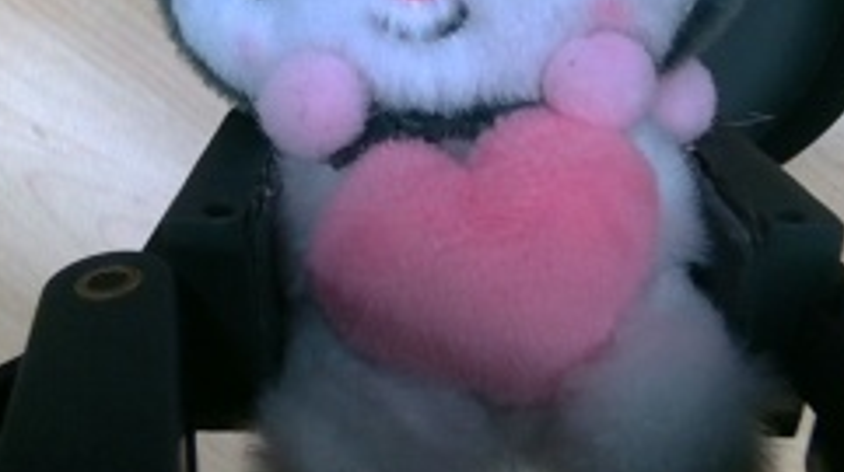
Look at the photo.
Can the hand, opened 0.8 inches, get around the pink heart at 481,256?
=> No.
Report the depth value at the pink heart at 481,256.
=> 2.8 inches.
